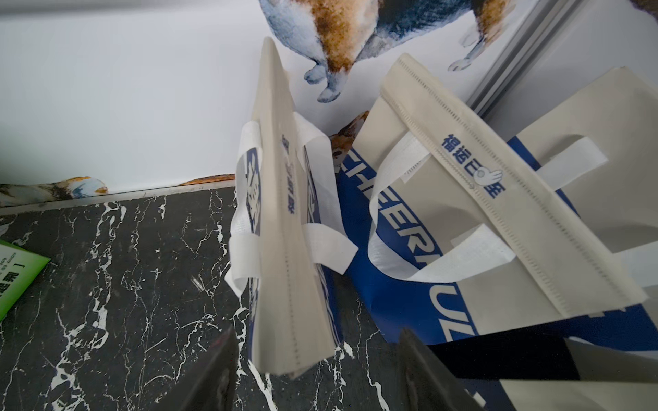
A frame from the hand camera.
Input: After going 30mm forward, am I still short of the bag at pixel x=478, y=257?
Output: yes
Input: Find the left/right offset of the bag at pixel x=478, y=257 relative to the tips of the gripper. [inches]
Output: Best guess: 4.3in right.
